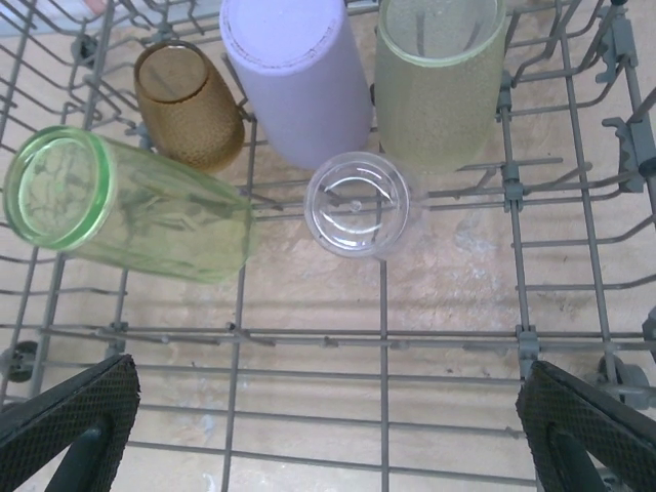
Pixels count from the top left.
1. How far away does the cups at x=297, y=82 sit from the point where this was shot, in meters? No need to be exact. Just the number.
0.20
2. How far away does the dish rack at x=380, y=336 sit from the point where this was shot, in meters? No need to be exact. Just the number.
0.28
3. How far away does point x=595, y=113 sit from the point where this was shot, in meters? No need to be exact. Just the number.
0.31
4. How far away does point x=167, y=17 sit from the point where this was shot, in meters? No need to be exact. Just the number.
0.40
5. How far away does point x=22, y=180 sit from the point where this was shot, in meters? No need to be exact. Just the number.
0.20
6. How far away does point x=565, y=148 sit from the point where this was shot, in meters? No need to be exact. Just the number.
0.31
